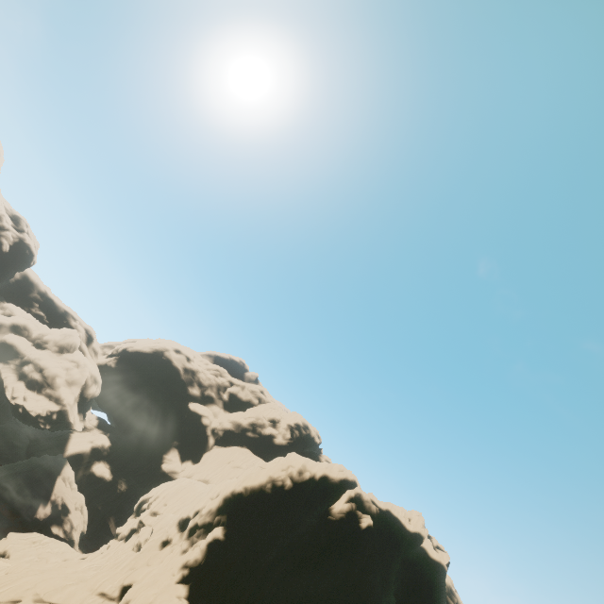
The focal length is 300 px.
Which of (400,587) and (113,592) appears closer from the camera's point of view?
(113,592)

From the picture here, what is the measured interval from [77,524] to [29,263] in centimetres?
5540

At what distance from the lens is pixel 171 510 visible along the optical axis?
1786 inches

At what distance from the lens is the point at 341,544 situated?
30094 mm

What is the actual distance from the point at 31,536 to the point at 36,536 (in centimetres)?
68

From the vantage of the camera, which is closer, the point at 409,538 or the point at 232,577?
the point at 232,577

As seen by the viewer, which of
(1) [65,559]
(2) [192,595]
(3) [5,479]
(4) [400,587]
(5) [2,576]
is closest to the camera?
(2) [192,595]

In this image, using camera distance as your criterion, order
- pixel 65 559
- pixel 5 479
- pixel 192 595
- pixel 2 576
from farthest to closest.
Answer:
pixel 5 479 → pixel 65 559 → pixel 2 576 → pixel 192 595

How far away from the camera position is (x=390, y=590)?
33094 mm

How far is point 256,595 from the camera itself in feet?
99.3

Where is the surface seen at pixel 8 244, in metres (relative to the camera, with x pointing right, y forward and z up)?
(-56.61, 58.16, 11.00)

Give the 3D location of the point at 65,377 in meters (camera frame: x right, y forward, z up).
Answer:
(-58.12, 74.25, -18.68)

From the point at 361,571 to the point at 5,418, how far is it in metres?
80.3

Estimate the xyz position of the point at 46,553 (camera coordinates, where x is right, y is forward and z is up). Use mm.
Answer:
(-36454, 43125, -35915)

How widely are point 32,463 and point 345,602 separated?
71624mm

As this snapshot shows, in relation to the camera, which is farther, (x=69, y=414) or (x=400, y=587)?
(x=69, y=414)

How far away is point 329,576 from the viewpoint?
97.8ft

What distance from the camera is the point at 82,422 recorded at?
74.8 metres

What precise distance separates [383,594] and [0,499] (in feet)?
233

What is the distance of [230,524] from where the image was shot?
3148cm

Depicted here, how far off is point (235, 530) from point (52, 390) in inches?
2519

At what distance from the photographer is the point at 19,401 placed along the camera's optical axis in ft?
204

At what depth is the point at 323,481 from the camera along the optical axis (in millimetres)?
34594
